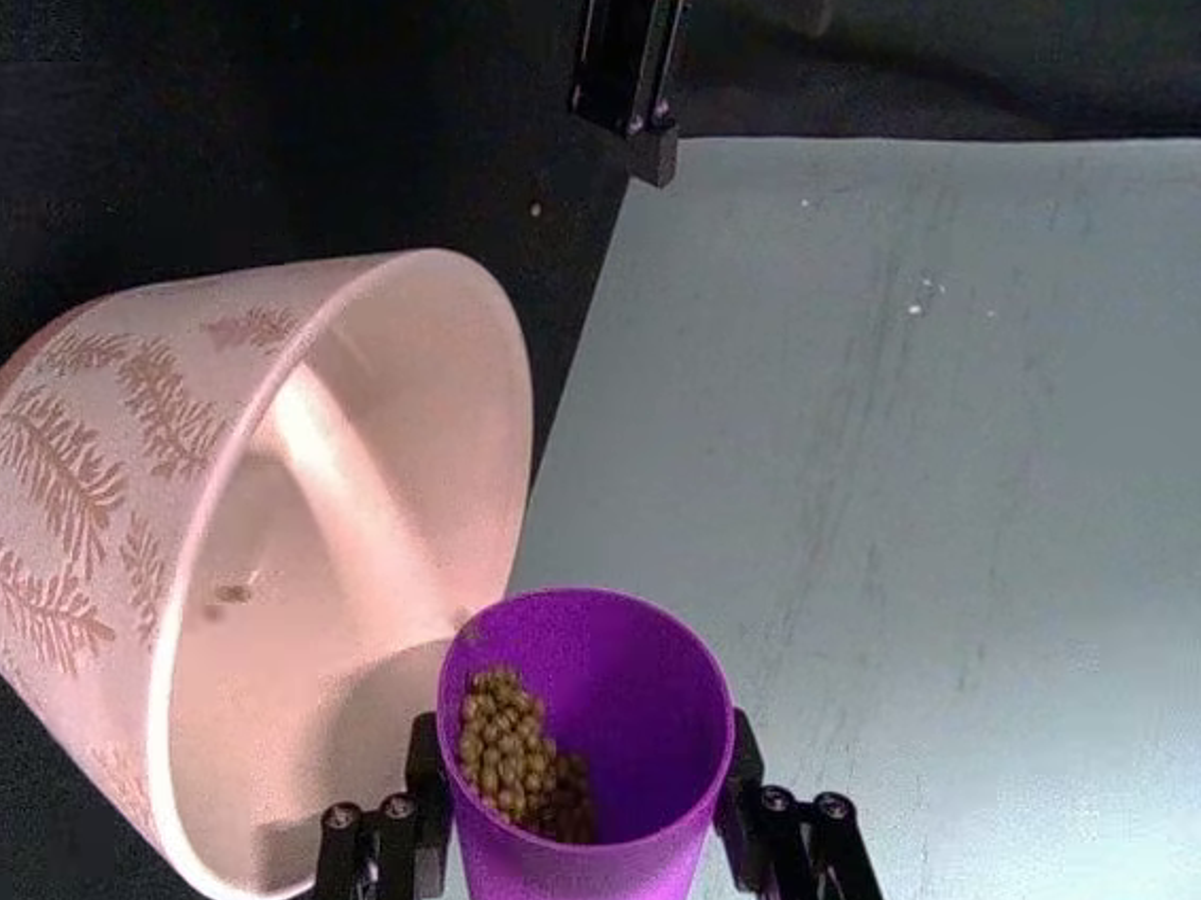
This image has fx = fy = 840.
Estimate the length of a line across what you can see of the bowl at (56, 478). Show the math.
Physical span ≈ 12.3 cm
Edges: (51, 732), (498, 284)
Span in the image = √((498 - 51)² + (732 - 284)²) = 633 px
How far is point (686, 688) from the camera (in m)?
0.158
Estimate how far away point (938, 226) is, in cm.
73.6
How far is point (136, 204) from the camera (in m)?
0.189
